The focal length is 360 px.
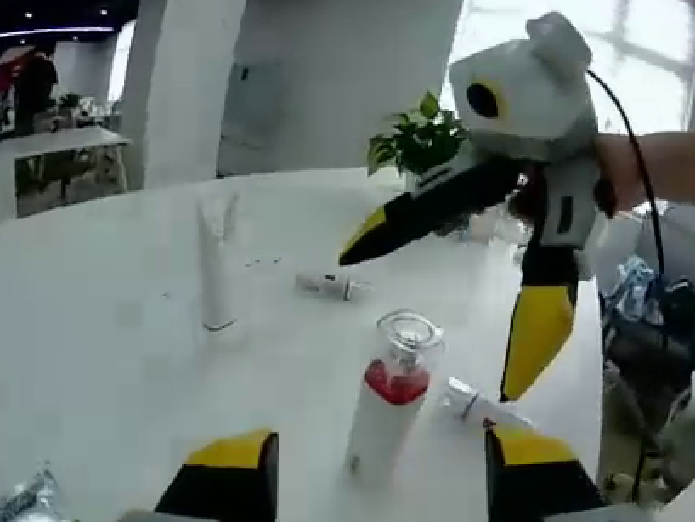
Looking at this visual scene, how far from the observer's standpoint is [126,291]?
18.58 inches

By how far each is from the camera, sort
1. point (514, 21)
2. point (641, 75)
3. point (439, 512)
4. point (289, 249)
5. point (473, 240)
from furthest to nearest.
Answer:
point (514, 21)
point (641, 75)
point (473, 240)
point (289, 249)
point (439, 512)

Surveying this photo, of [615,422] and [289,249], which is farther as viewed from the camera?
[615,422]

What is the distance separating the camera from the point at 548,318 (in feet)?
0.41

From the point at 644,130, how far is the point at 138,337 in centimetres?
263.3

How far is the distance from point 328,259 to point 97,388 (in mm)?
475

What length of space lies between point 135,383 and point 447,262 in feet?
2.15

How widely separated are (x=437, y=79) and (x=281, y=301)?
92.01 inches

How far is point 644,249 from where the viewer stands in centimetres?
135.9

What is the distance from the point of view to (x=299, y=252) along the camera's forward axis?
69.9cm

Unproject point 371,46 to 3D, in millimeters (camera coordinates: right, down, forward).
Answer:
(156, -1698, 2482)

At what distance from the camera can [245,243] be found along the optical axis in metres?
0.69

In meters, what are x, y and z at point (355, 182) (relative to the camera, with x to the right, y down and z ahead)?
(0.031, -0.302, 1.371)

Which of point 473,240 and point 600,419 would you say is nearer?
point 600,419

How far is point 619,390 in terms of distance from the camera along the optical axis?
1.35 meters

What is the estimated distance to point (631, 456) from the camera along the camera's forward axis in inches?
41.02

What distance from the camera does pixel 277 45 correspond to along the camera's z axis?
2.96 metres

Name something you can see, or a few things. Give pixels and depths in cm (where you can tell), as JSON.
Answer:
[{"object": "tall white tube", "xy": [216, 266], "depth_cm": 36.2}, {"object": "white table", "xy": [72, 332], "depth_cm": 36.3}, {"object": "small tube", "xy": [480, 402], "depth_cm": 34.9}, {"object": "clear-capped bottle", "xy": [389, 397]}]
